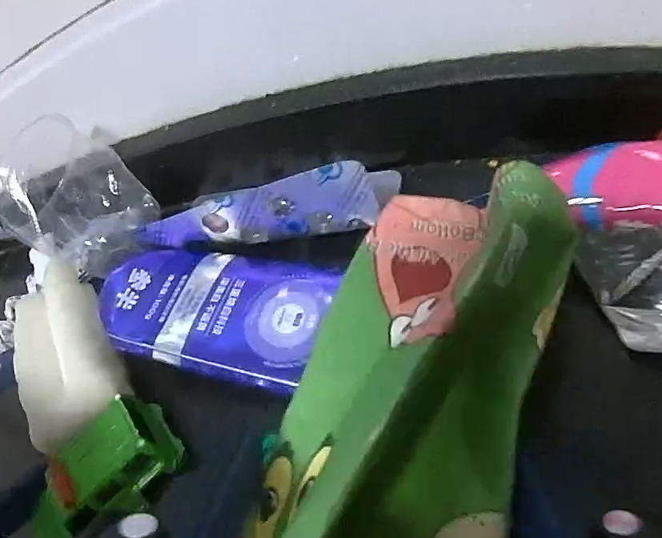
Q1. Give me the direct distance from the flattened green cartoon-printed carton @ [419, 409] to the surface at [492, 225].
A1. 44 millimeters

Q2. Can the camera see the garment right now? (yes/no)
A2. no

